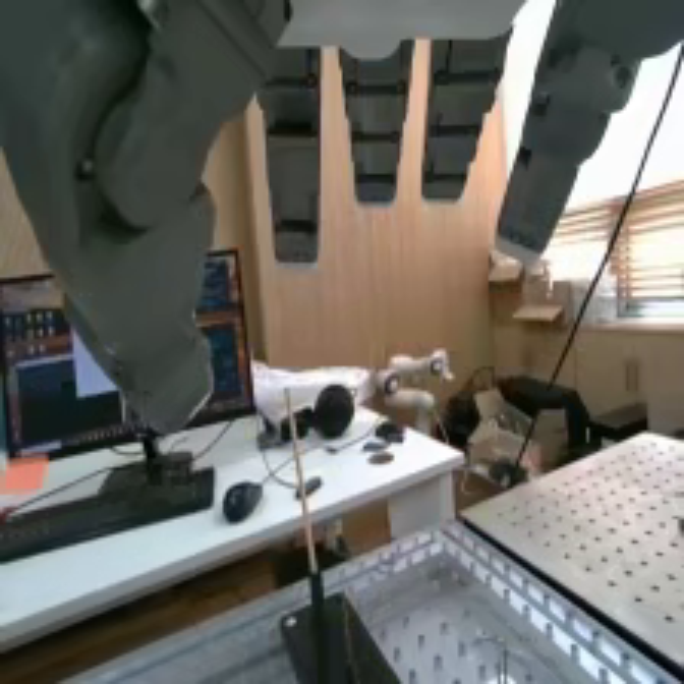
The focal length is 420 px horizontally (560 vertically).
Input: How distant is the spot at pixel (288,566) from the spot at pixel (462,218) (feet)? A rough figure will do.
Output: 9 ft
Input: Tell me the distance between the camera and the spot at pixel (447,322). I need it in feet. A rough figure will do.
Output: 11 ft
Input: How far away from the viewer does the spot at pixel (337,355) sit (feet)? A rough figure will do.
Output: 9 ft
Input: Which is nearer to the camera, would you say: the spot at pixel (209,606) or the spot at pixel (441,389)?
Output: the spot at pixel (209,606)
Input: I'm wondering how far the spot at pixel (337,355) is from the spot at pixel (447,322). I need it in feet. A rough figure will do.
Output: 3 ft
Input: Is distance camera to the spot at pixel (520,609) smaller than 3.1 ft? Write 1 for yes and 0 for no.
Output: 1
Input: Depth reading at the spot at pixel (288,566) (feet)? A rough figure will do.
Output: 4 ft
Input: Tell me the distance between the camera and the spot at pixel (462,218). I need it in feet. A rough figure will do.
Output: 11 ft
